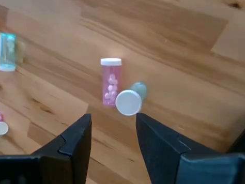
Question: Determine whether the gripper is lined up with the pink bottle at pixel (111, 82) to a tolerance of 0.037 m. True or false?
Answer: True

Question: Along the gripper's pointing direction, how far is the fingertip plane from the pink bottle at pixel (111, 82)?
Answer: 5.2 in

